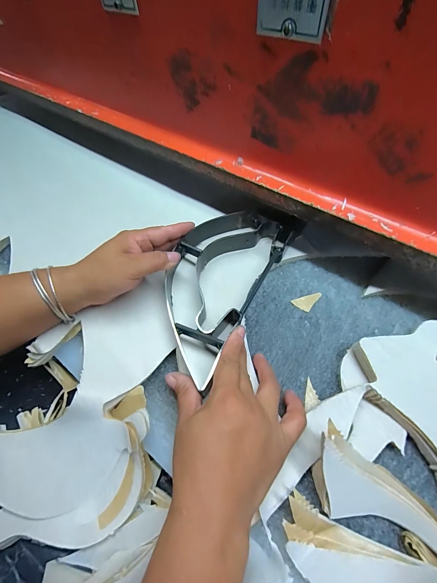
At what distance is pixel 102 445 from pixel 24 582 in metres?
0.110

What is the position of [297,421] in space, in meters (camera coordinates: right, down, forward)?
(0.068, 0.111, 0.236)

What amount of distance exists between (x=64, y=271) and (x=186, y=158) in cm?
21.6

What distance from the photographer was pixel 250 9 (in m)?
0.230

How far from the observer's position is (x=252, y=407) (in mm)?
221

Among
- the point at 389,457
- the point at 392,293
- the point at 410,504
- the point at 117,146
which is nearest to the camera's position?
the point at 410,504

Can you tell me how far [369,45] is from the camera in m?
0.198

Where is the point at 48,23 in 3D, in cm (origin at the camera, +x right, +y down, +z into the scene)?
(-29.6, -46.8, 47.9)

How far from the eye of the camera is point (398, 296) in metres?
0.333

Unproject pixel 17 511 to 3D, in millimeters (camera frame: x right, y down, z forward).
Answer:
(-175, 191, 239)

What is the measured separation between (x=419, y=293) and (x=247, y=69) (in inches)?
12.26

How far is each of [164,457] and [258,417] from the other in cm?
10.4

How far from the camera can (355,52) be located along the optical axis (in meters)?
0.205

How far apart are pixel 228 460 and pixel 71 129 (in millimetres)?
603

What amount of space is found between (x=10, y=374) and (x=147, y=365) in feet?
0.632

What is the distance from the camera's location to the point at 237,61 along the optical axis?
0.267 meters

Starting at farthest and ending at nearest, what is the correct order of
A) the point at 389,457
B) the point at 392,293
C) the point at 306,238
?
1. the point at 306,238
2. the point at 392,293
3. the point at 389,457

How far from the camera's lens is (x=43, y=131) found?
59.1 cm

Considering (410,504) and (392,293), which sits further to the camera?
(392,293)

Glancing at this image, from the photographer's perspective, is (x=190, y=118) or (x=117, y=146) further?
(x=117, y=146)

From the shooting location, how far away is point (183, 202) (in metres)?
0.439

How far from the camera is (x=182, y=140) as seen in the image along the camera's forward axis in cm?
37.7

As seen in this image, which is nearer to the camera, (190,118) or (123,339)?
(123,339)
